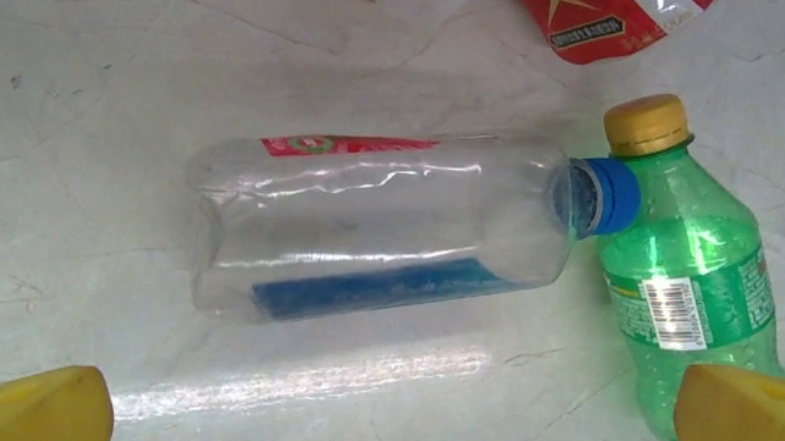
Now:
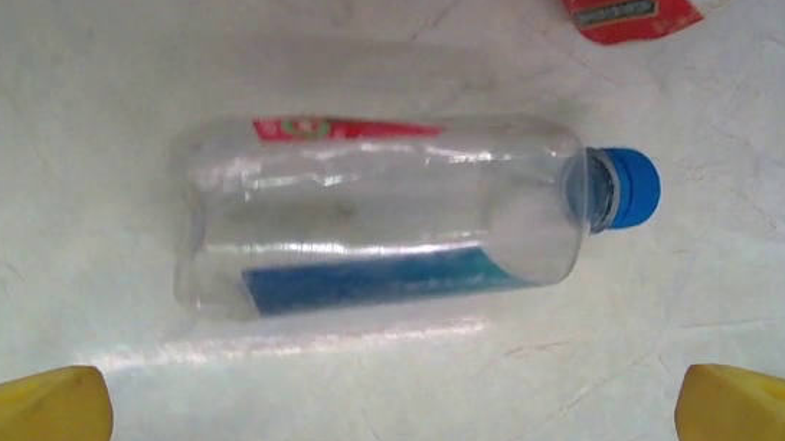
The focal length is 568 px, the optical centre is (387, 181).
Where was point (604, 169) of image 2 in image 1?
[587, 177]
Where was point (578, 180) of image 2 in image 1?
[563, 189]
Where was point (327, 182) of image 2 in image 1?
[333, 191]
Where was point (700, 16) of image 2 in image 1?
[664, 33]
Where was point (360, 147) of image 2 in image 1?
[361, 162]
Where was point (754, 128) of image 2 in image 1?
[726, 139]
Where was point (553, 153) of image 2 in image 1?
[540, 165]
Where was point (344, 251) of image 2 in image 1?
[350, 259]
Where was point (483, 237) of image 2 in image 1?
[477, 244]
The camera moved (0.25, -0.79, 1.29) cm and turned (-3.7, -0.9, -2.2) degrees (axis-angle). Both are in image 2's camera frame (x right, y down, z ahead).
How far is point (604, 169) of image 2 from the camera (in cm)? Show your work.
Same point in image 1: (587, 177)
Lens distortion: small
With the camera's turn undone = (587, 177) rotated by (3.7, 0.9, 2.2) degrees = (598, 148)
Parallax in y = 148 - 169 = -21 px
Pixels from centre = 148 - 181 = -33 px
Depth = (focal length * move down - pixels from centre * move ahead) / parallax = (568 * (-0.79) - (-33) * 1.29) / (-21) = (-448.72 - (-42.57)) / (-21) = -406.15 / (-21) = 19.3 cm
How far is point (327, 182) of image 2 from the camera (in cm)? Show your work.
Same point in image 1: (333, 191)
Lens distortion: small
With the camera's turn undone = (333, 191) rotated by (3.7, 0.9, 2.2) degrees = (342, 152)
Parallax in y = 152 - 182 = -30 px
Pixels from centre = 152 - 181 = -29 px
Depth = (focal length * move down - pixels from centre * move ahead) / parallax = (568 * (-0.79) - (-29) * 1.29) / (-30) = (-448.72 - (-37.41)) / (-30) = -411.31 / (-30) = 13.7 cm
